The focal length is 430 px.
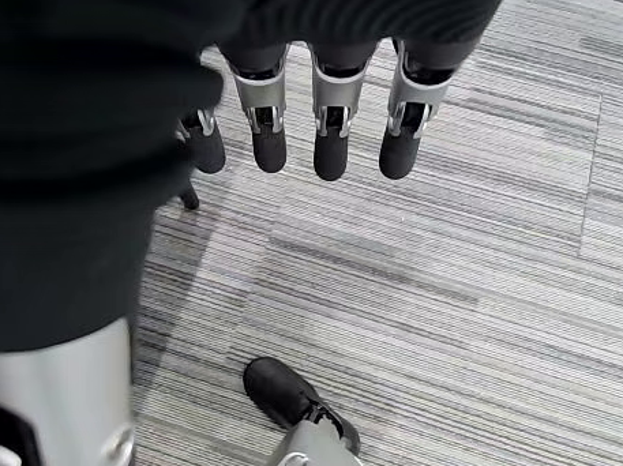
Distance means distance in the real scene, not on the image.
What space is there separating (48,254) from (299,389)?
0.528 meters

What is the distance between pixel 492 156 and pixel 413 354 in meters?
0.342

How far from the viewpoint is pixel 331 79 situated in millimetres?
145

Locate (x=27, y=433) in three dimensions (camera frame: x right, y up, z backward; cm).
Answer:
(-4.9, -3.4, -7.0)

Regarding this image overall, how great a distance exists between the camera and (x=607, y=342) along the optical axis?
60.4 centimetres

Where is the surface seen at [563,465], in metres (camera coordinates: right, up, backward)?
(0.327, -0.302, -0.549)

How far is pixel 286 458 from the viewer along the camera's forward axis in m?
0.362

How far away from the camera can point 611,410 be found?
0.573 meters

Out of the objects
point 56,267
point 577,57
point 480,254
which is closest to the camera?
point 56,267

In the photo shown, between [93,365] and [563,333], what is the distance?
0.673 meters

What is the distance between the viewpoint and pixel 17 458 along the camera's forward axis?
7.2 cm

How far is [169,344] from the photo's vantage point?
601 millimetres

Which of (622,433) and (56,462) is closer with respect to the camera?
(56,462)

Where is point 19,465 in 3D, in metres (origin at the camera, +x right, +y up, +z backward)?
(-0.052, -0.041, -0.072)

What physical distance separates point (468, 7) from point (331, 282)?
563mm

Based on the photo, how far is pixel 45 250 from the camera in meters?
0.062

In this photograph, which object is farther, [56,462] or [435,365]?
[435,365]

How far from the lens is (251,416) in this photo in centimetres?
56.7

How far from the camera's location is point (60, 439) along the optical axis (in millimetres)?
72

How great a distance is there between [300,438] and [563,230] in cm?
50.3

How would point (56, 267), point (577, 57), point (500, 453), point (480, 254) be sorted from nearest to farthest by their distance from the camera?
point (56, 267)
point (500, 453)
point (480, 254)
point (577, 57)

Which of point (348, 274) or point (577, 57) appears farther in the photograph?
point (577, 57)

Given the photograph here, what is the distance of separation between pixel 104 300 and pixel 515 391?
631 millimetres
